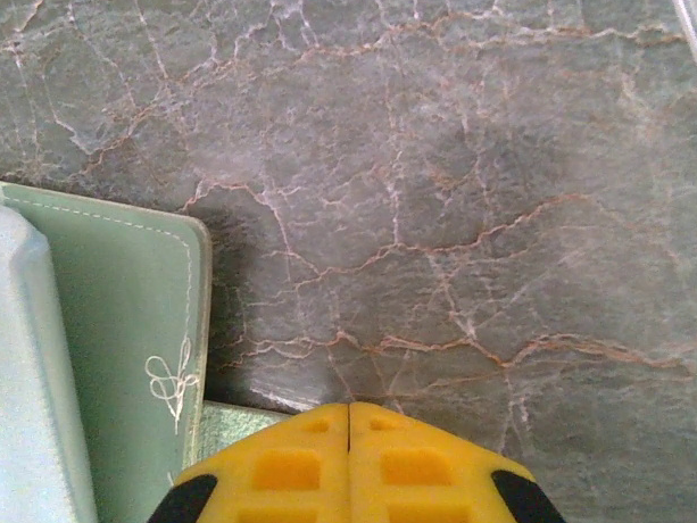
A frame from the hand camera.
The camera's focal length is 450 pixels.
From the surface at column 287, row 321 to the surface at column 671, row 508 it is 8.1 centimeters.
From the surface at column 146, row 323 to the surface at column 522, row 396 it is 9.2 centimeters.
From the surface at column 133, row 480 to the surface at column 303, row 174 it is 10.0 centimeters.
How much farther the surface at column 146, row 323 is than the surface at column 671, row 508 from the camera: 3.4 centimeters.
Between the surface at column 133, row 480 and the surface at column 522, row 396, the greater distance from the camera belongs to the surface at column 133, row 480.
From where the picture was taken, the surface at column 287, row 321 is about 9.7 centimeters away.
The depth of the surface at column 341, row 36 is 8.4 centimeters.
